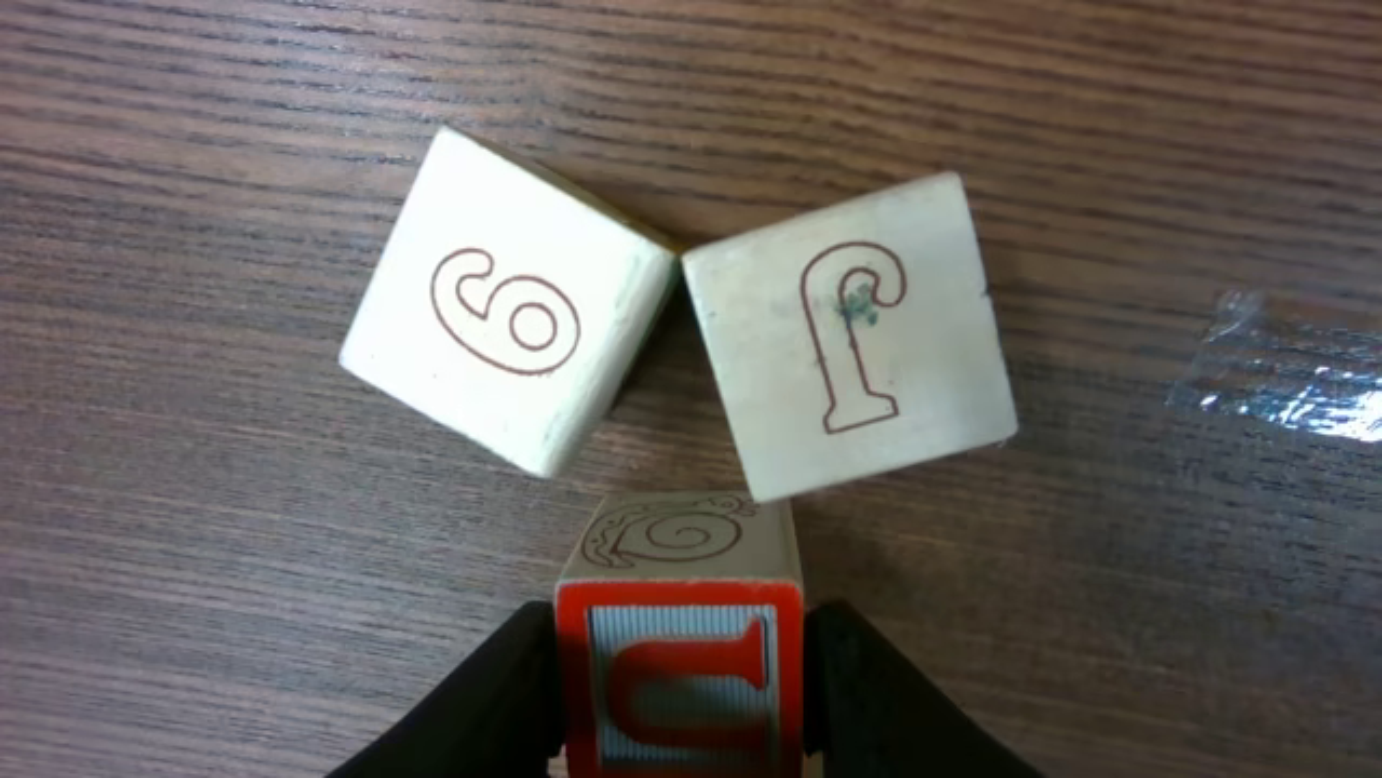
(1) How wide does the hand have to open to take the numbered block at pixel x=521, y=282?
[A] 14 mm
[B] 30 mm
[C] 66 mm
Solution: B
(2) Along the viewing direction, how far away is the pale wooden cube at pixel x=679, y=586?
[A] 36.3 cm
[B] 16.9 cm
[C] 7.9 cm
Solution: C
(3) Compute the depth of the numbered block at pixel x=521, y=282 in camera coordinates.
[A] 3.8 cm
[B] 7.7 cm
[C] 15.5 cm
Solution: B
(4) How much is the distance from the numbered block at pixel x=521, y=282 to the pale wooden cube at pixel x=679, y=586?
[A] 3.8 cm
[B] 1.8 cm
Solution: A
